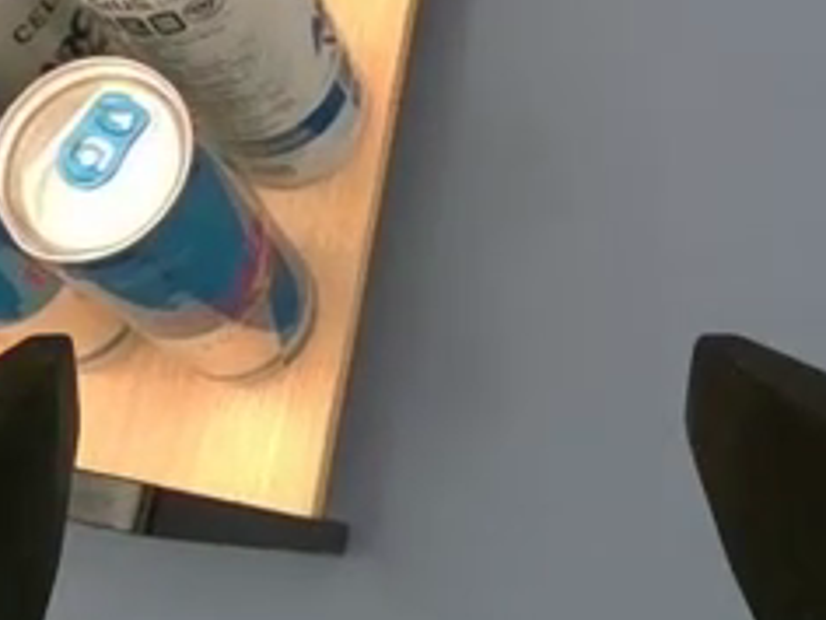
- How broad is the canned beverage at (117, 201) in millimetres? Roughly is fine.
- The real width of the canned beverage at (117, 201) is roughly 42 millimetres.
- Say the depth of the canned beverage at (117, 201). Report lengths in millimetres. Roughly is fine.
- From the viewpoint of this photo, the canned beverage at (117, 201) is 252 millimetres away.
